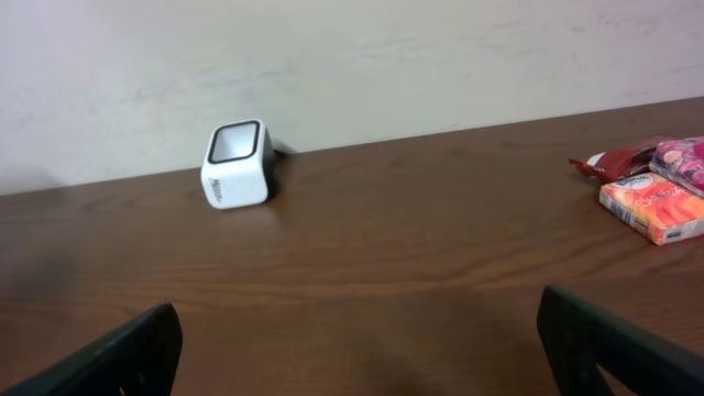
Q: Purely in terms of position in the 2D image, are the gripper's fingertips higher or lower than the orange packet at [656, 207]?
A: In the 2D image, the gripper's fingertips appear lower than the orange packet at [656, 207].
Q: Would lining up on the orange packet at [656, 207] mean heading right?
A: yes
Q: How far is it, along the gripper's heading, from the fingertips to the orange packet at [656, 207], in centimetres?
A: 21.6 cm from the fingertips.
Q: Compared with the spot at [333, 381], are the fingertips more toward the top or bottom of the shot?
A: The fingertips are nearer the top of the shot than the spot at [333, 381].
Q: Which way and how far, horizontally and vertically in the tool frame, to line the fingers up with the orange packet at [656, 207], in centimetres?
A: Shift 27.5 cm right and 7.0 cm down.
